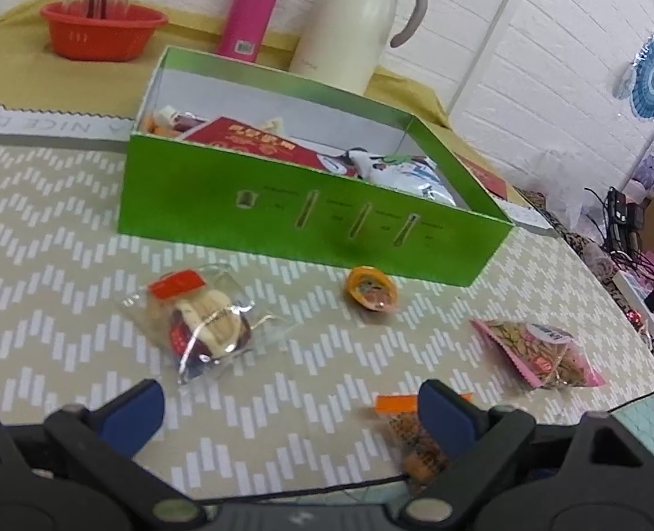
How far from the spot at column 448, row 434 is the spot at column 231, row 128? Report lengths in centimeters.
29.1 cm.
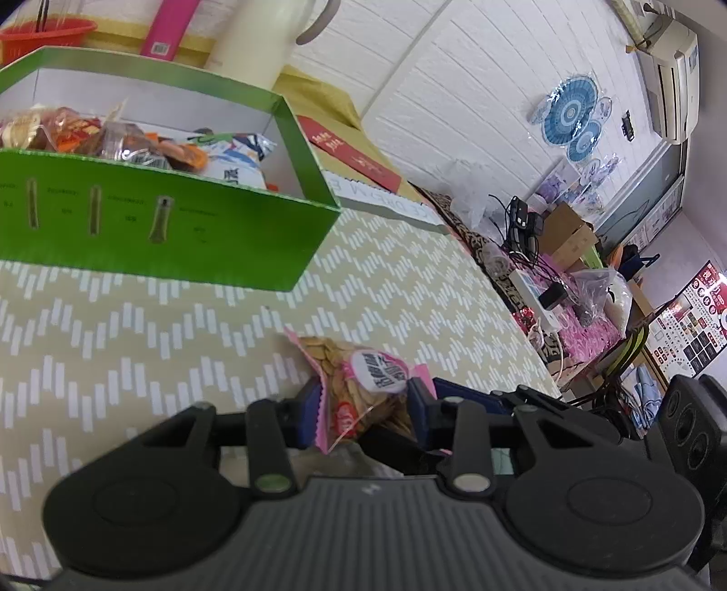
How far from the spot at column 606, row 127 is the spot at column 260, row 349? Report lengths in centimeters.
158.5 cm.
